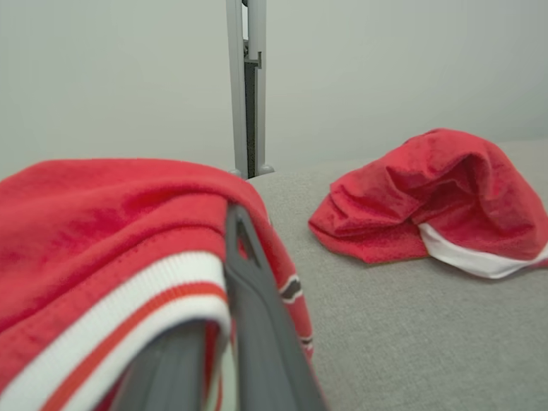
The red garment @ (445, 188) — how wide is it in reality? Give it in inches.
The breadth of the red garment @ (445, 188) is about 4.3 in.
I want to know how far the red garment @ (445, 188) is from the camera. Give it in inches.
Looking through the camera, the red garment @ (445, 188) is about 11.5 in away.
